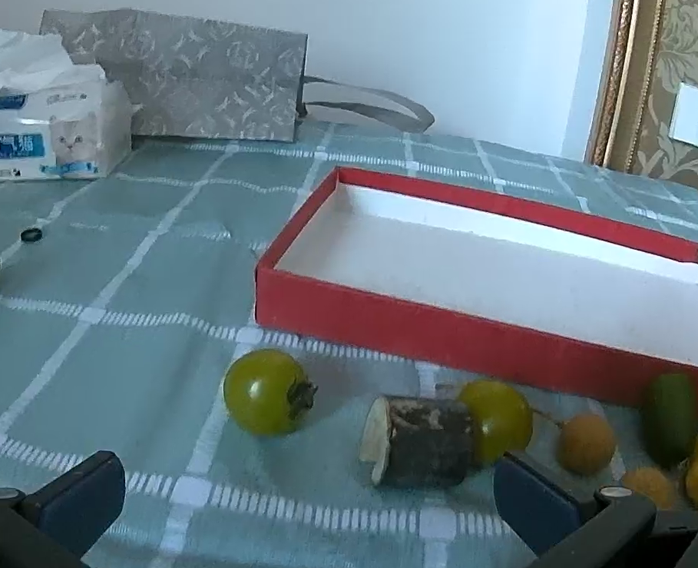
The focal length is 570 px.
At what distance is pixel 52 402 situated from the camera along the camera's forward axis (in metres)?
0.223

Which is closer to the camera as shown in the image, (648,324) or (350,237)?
(648,324)

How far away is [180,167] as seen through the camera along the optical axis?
501 millimetres

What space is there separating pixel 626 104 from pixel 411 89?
32.3 cm

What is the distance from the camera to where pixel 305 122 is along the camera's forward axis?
2.218 ft

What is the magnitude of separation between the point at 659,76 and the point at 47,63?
781 millimetres

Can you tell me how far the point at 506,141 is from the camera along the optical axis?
86.5 centimetres

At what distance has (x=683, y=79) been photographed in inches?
28.24

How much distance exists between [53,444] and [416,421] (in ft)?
0.467

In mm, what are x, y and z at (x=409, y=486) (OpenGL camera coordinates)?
(23, -74, -201)

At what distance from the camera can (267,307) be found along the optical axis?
28.6 cm

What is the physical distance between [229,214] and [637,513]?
1.204ft

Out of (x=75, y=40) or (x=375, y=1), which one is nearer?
(x=75, y=40)

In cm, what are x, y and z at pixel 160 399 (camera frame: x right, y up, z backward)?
(-8.1, -4.9, -23.5)

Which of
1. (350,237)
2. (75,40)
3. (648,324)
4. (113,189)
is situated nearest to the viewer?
(648,324)

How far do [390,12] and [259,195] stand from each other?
19.12 inches

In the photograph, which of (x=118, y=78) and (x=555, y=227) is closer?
(x=555, y=227)

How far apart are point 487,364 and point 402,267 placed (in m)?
0.112

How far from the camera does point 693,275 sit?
407 millimetres

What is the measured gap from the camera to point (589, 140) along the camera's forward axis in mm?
774

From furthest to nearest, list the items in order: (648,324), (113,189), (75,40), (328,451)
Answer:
(75,40) > (113,189) > (648,324) > (328,451)

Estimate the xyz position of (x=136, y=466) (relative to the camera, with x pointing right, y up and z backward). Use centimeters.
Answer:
(-8.0, -6.9, -19.9)

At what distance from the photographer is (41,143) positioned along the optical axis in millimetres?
431
